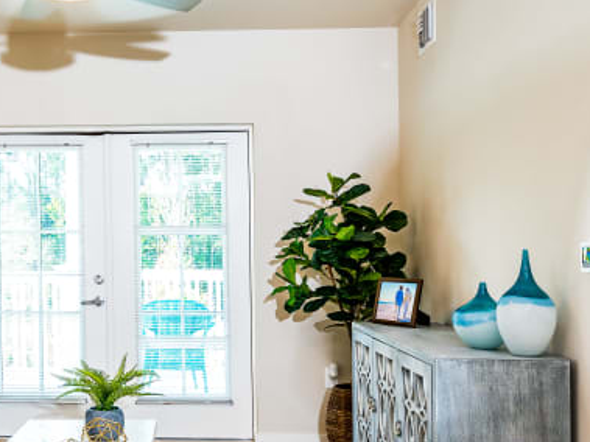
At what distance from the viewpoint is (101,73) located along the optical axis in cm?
477

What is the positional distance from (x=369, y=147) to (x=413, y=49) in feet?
2.10

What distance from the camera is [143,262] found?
15.8 ft

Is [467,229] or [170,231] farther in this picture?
[170,231]

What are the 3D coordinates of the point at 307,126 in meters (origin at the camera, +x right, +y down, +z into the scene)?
(0.04, -0.57, 4.94)

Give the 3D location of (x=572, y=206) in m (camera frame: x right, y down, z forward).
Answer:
(0.87, -0.03, 2.71)

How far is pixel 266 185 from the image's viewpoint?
4869 millimetres

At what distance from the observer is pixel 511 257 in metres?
3.21

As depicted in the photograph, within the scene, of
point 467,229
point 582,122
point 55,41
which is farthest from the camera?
point 55,41

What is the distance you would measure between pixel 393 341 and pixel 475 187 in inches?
34.0

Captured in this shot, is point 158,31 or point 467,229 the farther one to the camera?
point 158,31

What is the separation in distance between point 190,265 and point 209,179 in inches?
22.2

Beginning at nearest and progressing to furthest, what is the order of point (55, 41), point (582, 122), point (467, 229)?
point (582, 122)
point (467, 229)
point (55, 41)

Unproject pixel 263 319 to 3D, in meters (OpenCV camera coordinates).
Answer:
(-0.22, 0.63, 4.84)

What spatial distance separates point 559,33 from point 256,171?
235 cm

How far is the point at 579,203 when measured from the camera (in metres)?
2.66

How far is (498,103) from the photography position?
3339 mm

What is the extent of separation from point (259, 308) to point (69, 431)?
1943mm

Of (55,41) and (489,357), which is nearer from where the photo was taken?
(489,357)

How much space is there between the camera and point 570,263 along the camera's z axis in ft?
8.94

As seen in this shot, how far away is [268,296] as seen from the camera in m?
4.80

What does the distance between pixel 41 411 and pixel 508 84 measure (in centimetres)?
332

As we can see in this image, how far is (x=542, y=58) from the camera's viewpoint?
9.60ft
